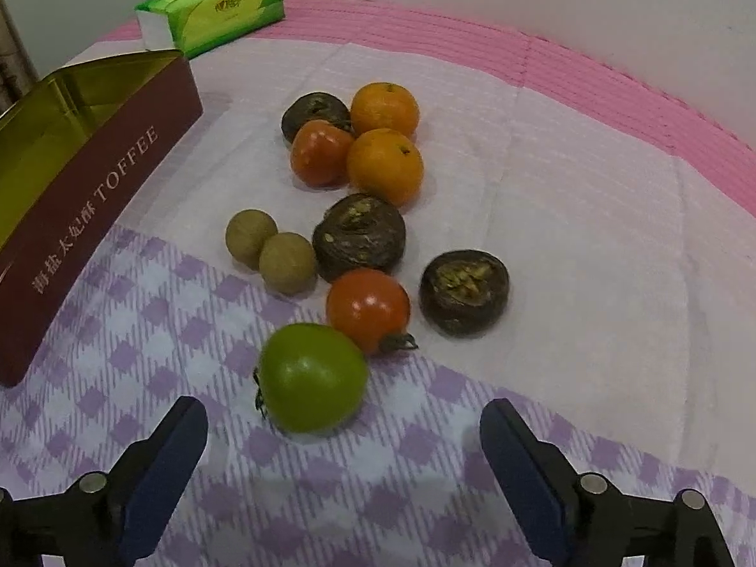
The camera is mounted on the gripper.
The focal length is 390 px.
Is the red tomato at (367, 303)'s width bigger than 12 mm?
yes
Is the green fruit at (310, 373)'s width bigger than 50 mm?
no
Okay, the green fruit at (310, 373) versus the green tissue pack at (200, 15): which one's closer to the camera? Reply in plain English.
Out of the green fruit at (310, 373) and the green tissue pack at (200, 15), closest to the camera is the green fruit.
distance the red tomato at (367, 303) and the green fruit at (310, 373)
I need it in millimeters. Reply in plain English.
The estimated distance from the green fruit at (310, 373) to the red tomato at (367, 303) is 34 mm.
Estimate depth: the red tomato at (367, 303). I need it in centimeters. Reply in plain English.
The red tomato at (367, 303) appears at a camera distance of 13.7 cm.
